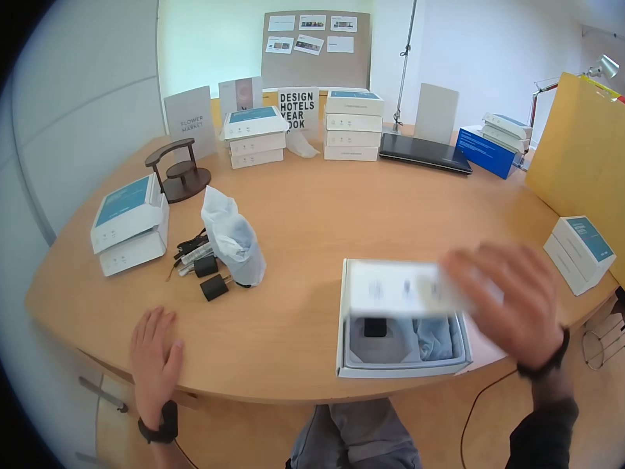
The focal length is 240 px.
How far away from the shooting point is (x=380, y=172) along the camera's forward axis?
694 mm

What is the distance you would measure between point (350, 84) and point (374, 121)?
197.2cm

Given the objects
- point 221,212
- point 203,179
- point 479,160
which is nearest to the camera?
point 221,212

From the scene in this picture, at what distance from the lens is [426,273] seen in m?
0.178

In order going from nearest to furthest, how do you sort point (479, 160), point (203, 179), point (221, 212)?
1. point (221, 212)
2. point (203, 179)
3. point (479, 160)

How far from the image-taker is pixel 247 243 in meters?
0.337

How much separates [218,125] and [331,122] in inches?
17.38

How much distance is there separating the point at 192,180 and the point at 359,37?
236.0cm

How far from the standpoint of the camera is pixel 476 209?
556 millimetres

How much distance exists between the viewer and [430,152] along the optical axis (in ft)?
3.131

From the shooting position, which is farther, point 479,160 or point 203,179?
point 479,160

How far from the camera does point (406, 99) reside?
2477 millimetres

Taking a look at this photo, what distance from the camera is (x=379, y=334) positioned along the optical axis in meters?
0.303

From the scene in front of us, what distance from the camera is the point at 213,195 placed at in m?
0.368

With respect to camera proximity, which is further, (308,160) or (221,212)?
(308,160)

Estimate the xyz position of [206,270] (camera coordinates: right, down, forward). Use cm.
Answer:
(-19.4, 6.5, 40.2)

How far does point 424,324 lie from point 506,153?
793mm

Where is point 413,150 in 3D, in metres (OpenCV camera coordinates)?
(0.467, -0.396, 1.004)

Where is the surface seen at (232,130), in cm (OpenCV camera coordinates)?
(-23.8, -29.4, 61.8)

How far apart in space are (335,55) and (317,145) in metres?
1.949

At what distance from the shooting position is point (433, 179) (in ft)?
2.185

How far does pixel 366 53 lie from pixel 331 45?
1.244ft
